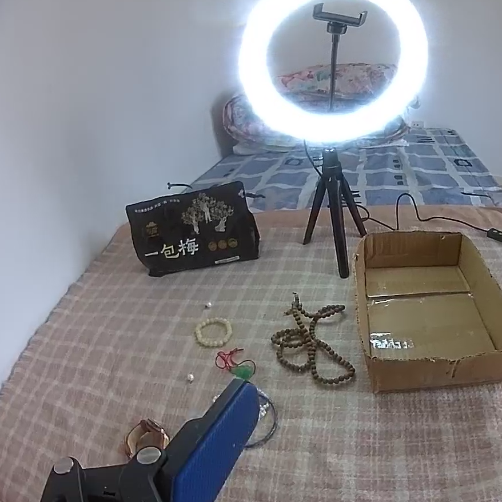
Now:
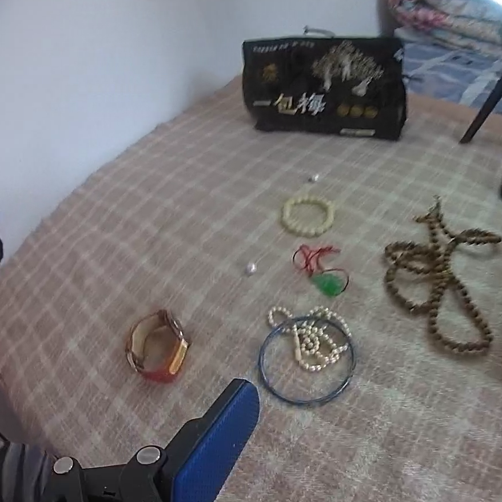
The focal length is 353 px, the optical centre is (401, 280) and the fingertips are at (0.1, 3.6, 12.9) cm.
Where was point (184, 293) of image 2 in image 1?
[150, 408]
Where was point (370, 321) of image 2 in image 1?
[276, 385]
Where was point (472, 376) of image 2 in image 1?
[349, 395]
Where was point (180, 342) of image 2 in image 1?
[163, 436]
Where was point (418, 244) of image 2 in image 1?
[291, 329]
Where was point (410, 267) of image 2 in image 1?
[290, 345]
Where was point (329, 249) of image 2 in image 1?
[235, 350]
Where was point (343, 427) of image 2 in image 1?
[283, 450]
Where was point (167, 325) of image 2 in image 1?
[149, 430]
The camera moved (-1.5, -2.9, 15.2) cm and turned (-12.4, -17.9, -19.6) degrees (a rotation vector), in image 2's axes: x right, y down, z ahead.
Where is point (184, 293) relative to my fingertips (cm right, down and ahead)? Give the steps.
Match in image 1: (150, 408)
Lens distortion: too large to triangulate
Depth ≈ 27.0 cm
Right of the camera ≈ -19.2 cm
Down from the camera ≈ 1.2 cm
Offset = (right, down, depth) − fingertips = (-19.2, 1.2, 27.0) − (0.1, 3.6, 12.9) = (-19.3, -2.4, 14.1) cm
Between the fingers? no
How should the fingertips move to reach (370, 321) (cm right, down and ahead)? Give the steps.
Match in image 1: (276, 385)
Lens distortion: too large to triangulate
Depth ≈ 26.7 cm
Right of the camera = (x − centre x) × depth ÷ focal length = (370 − 401) × 26.7 ÷ 353 = -2.3 cm
Down from the camera = (y − centre y) × depth ÷ focal length = (321 − 280) × 26.7 ÷ 353 = 3.1 cm
Offset = (right, down, depth) − fingertips = (-2.3, 3.1, 26.7) − (0.1, 3.6, 12.9) = (-2.4, -0.5, 13.8) cm
Between the fingers? no
